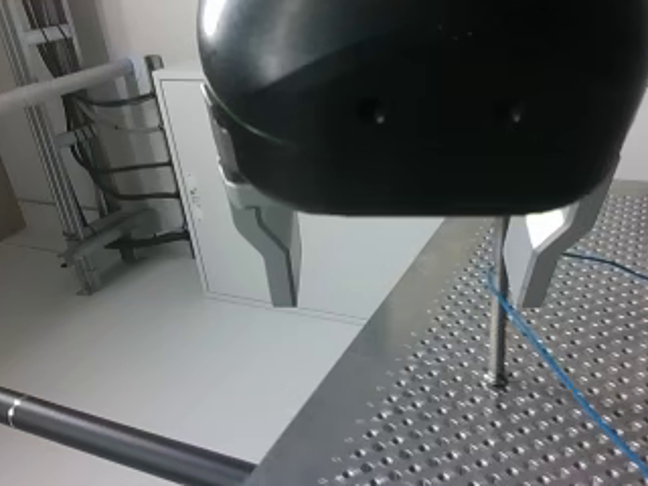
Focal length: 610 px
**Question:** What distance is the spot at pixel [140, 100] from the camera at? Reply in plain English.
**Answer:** Relative to the camera, the spot at pixel [140, 100] sits at a depth of 2.03 meters.

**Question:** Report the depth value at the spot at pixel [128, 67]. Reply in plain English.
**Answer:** The camera depth at the spot at pixel [128, 67] is 2.01 meters.

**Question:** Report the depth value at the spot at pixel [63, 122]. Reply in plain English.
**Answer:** Seen from the camera, the spot at pixel [63, 122] lies at a depth of 2.04 meters.

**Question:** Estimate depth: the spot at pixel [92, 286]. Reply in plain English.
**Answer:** The distance from the camera to the spot at pixel [92, 286] is 2.13 meters.

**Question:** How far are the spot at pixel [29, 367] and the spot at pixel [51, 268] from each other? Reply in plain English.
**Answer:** The estimated distance from the spot at pixel [51, 268] to the spot at pixel [29, 367] is 0.65 meters.

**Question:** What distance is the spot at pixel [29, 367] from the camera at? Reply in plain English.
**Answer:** The distance between the camera and the spot at pixel [29, 367] comes out to 1.78 meters.

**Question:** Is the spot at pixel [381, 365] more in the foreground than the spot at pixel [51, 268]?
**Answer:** yes

